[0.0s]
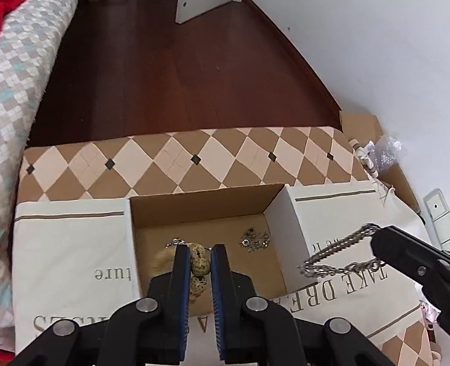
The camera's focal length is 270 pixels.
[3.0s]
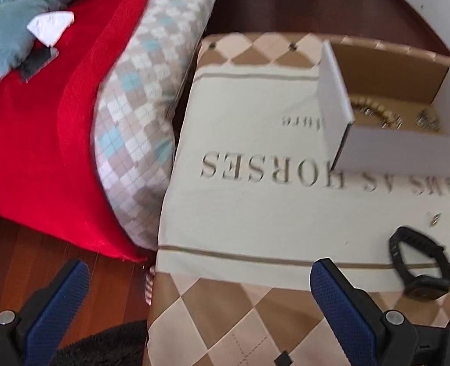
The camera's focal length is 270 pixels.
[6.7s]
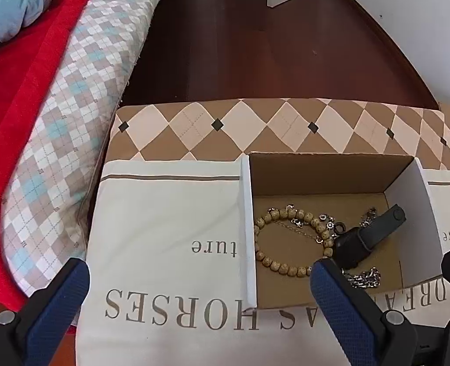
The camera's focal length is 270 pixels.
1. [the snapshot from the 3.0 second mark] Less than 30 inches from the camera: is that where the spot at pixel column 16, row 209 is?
Yes.
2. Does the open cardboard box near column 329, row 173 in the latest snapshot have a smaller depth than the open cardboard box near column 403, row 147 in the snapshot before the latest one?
No.
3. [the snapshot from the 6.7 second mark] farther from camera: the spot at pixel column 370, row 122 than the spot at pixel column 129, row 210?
Yes.
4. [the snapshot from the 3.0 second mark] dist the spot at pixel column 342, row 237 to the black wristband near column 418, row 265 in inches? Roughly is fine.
3 inches.
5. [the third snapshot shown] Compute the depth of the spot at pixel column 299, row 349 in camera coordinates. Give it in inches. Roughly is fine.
8 inches.
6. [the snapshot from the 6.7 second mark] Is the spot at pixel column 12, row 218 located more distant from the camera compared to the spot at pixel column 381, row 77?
No.
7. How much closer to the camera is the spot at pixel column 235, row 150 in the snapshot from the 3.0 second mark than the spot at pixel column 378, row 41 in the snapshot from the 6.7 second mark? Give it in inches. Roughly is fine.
40 inches.
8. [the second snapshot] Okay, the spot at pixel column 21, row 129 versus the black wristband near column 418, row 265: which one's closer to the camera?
The black wristband near column 418, row 265.
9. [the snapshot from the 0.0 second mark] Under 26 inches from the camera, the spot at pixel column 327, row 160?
Yes.
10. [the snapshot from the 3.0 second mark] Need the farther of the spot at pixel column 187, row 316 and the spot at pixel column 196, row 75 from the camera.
The spot at pixel column 196, row 75.
